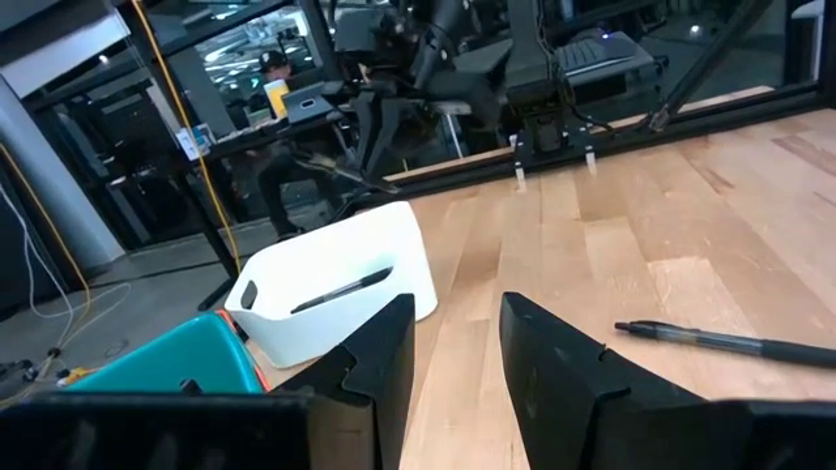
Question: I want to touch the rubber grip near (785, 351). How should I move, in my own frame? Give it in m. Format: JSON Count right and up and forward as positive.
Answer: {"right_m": 0.212, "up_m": -0.097, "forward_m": 0.122}

